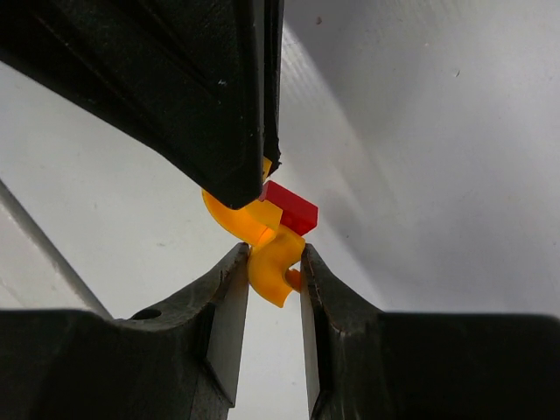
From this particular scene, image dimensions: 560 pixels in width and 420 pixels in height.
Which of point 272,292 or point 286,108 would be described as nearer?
point 272,292

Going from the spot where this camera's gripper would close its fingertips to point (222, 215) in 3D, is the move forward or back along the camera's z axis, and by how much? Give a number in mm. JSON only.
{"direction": "back", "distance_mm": 33}

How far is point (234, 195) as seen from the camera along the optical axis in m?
0.097

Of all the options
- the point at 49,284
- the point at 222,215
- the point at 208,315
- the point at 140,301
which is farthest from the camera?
the point at 49,284

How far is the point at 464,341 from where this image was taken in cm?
3.2

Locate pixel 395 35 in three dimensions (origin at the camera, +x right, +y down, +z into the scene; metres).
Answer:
(0.047, -0.074, 0.147)

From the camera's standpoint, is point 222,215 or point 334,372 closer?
point 334,372

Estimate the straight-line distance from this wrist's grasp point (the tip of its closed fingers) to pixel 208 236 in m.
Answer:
0.093

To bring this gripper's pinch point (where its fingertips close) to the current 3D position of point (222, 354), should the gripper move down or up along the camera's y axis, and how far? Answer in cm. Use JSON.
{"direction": "down", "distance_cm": 2.0}

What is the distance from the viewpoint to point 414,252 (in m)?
0.186

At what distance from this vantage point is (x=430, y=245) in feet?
0.595

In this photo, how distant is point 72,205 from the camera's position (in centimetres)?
26.3

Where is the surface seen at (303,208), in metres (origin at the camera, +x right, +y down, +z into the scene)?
(0.006, 0.000, 0.127)

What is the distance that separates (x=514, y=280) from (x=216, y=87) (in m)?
0.177

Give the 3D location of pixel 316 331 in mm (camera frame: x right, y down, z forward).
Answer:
(5, 23, 64)

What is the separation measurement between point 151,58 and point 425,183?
0.138m

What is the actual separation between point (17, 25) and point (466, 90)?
0.503 feet

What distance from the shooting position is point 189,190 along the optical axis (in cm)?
21.9

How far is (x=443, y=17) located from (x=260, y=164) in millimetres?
108

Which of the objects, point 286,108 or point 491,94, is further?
point 286,108

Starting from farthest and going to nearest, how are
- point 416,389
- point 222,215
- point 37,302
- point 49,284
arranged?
point 37,302
point 49,284
point 222,215
point 416,389

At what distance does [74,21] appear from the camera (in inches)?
2.65

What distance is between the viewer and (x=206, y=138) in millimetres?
85

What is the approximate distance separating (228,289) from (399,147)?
0.112m

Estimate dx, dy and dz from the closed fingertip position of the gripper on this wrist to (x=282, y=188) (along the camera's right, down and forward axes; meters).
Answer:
(0.004, -0.026, -0.023)

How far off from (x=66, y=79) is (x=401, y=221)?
156 millimetres

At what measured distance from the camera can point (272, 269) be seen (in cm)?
13.2
